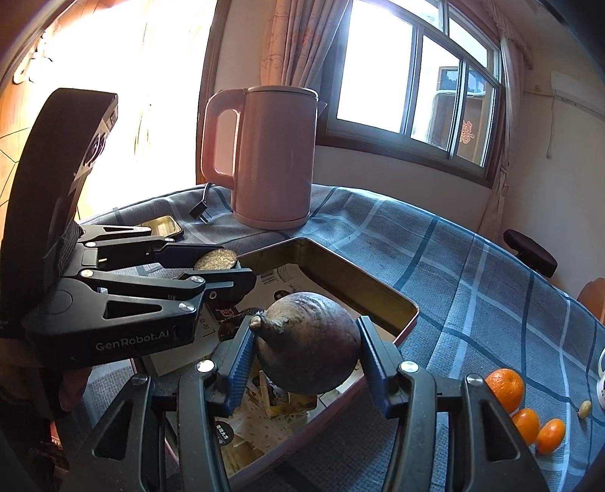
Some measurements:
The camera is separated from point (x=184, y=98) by 746 millimetres.
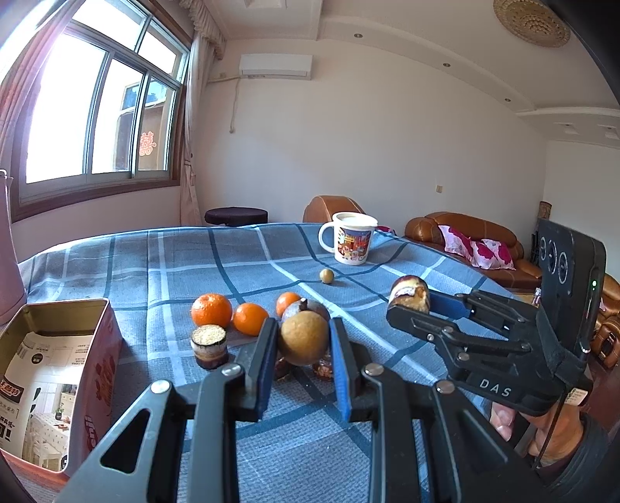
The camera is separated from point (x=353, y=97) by 2119 millimetres.
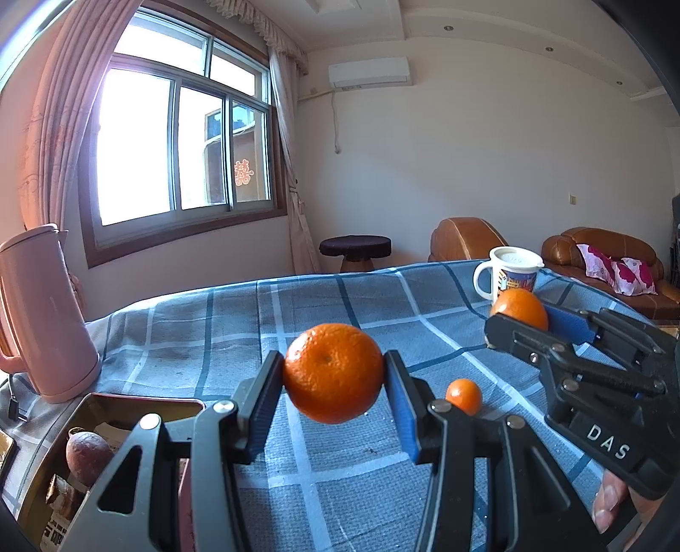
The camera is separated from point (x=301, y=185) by 2488 millimetres.
